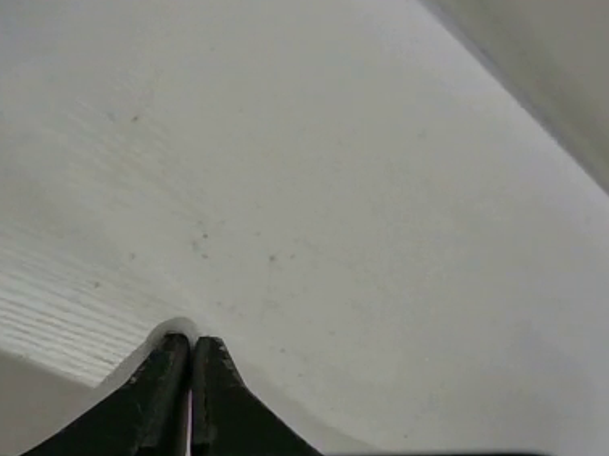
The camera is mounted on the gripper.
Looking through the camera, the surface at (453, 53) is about 43 cm away.
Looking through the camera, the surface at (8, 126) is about 22 cm away.
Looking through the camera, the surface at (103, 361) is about 23 cm away.
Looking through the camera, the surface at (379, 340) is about 35 cm away.
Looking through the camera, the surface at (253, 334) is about 29 cm away.
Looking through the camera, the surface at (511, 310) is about 44 cm away.
